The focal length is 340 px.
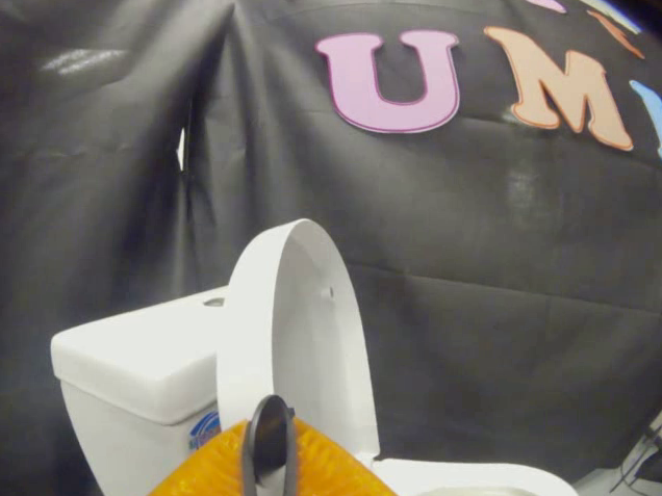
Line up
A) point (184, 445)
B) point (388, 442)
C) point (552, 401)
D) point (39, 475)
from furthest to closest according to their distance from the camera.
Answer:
point (388, 442), point (552, 401), point (39, 475), point (184, 445)

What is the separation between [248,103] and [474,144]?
1.676 feet

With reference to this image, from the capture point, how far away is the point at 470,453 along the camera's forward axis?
24.56 inches

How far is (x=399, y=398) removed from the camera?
685 millimetres

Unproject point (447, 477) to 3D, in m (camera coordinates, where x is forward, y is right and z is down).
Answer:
(0.381, 0.198, 0.380)

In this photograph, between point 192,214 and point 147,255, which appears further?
point 192,214

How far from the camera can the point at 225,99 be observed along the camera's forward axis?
27.11 inches

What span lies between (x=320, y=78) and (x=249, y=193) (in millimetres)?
383

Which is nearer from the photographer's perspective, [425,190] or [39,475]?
[39,475]

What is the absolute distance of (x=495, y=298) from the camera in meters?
0.63

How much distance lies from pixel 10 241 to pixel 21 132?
201mm

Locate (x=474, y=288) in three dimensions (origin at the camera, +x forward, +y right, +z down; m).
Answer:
(0.646, 0.292, 0.083)

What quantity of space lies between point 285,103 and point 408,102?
0.29 m

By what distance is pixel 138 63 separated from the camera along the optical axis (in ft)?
1.62

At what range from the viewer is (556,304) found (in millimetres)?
591

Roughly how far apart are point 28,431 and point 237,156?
69.6 centimetres

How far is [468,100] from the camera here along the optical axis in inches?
25.07

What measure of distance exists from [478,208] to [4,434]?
0.93 m

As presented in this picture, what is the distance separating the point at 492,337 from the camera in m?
0.63

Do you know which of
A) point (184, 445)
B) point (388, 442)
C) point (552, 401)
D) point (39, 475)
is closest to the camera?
point (184, 445)

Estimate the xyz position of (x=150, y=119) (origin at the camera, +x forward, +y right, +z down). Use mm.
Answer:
(520, -309, -285)

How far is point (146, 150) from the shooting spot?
0.52 m

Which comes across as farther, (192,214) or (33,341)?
(192,214)
